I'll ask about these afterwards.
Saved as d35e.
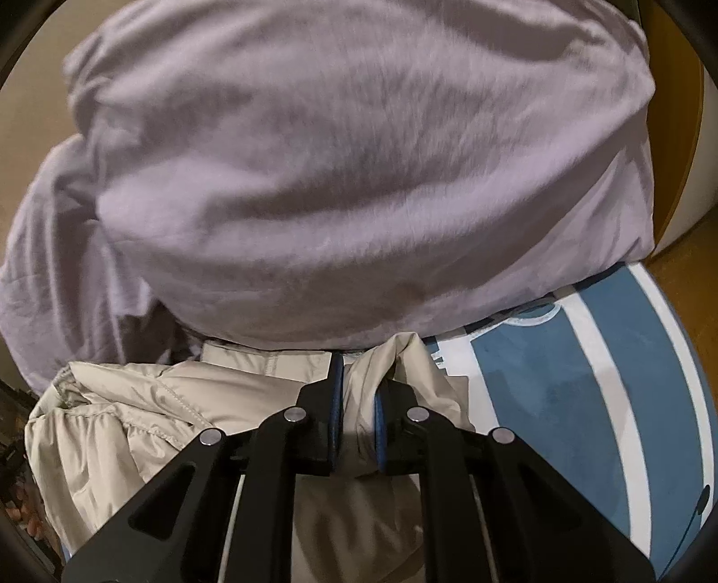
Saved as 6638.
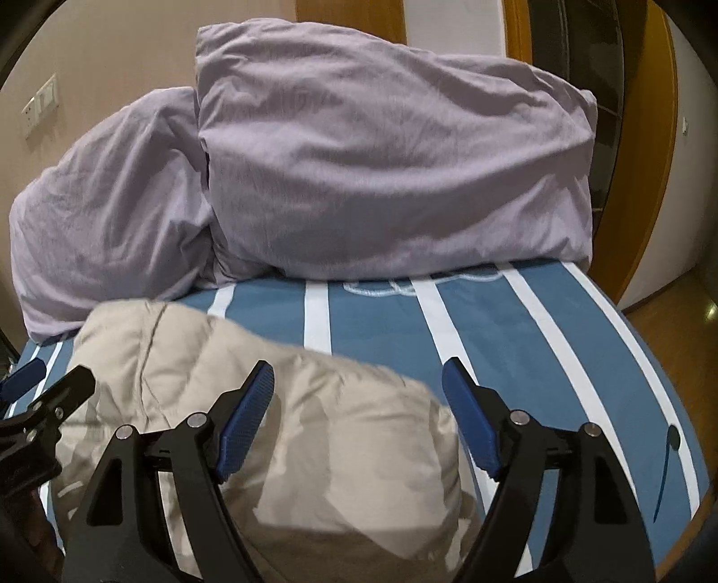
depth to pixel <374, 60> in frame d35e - 101 mm
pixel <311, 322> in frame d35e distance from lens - 209 mm
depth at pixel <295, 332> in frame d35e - 215 mm
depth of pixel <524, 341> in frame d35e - 209 mm
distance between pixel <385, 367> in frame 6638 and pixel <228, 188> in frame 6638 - 254 mm
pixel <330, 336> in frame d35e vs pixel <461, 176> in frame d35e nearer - Pixel <461, 176> in frame d35e
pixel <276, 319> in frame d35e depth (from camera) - 203 mm
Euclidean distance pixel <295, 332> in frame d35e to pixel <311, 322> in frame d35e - 17 mm
